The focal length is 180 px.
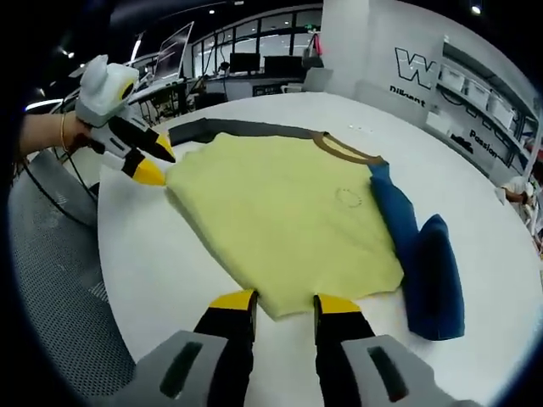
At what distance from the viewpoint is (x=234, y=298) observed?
0.319 feet

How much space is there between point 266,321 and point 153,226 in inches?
6.08

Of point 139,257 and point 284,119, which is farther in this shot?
point 284,119

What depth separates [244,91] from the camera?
5.924 ft

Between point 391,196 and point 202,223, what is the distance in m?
0.20

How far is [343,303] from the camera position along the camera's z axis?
93 millimetres

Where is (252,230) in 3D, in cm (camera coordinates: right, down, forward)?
(-2.7, 1.6, 16.0)

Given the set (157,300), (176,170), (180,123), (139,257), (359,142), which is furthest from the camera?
(180,123)

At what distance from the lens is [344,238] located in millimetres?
161

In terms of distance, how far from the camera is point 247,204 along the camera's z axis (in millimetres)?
181

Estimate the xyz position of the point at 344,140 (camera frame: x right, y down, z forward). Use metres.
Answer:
(0.133, -0.152, 0.340)

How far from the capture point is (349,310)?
85 mm

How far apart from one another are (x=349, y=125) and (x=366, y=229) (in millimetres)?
379

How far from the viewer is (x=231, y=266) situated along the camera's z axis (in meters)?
0.14

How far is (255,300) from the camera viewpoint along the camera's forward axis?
11.2 cm

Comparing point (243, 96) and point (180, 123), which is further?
point (243, 96)

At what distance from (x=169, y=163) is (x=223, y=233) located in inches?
7.78
